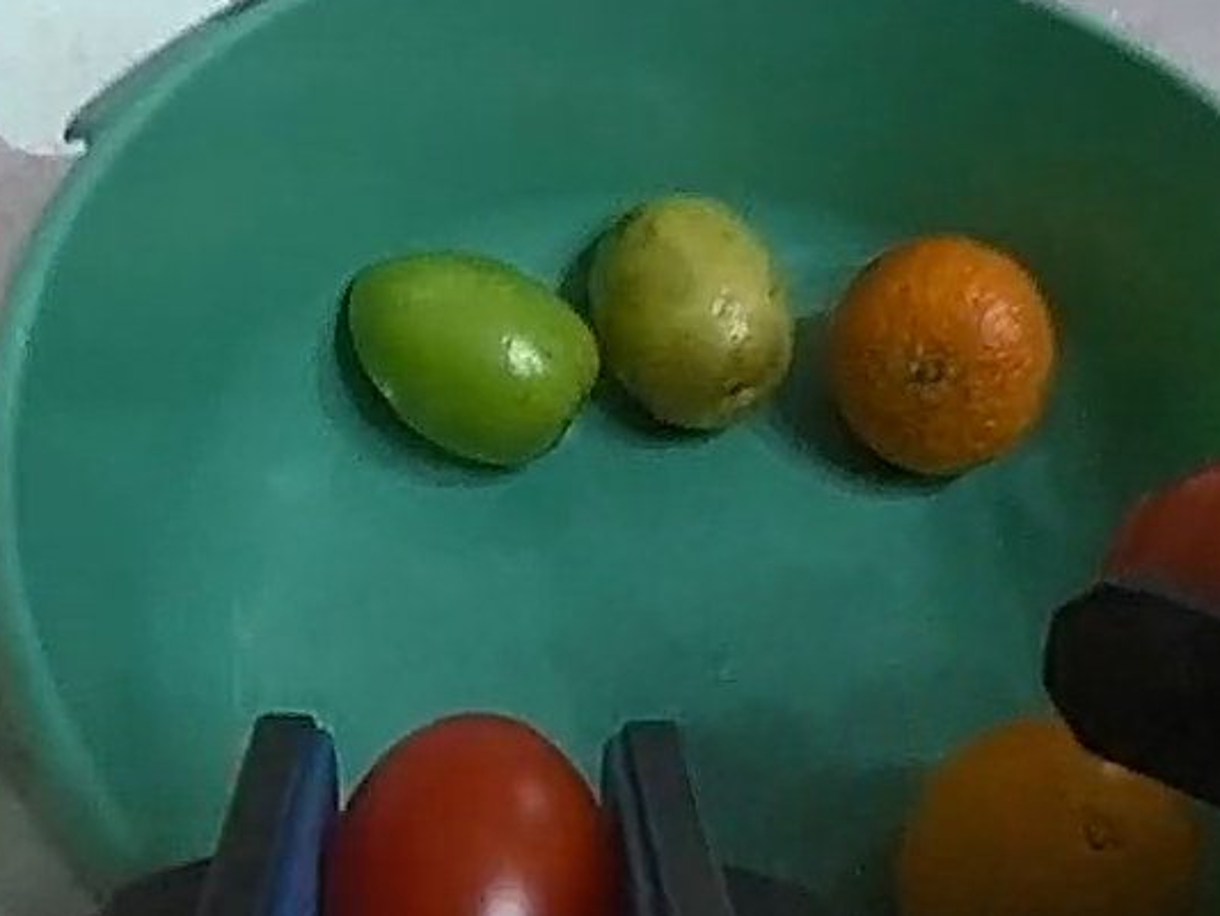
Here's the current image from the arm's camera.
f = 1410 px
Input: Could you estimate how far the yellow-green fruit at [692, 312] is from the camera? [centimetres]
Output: 23.9 centimetres
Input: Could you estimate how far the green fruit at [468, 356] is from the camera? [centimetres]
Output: 23.3 centimetres
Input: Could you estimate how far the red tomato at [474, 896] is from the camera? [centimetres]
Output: 10.1 centimetres
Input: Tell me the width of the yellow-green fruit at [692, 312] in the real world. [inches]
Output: 1.4 inches
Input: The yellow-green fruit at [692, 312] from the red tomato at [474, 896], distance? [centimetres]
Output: 15.3 centimetres
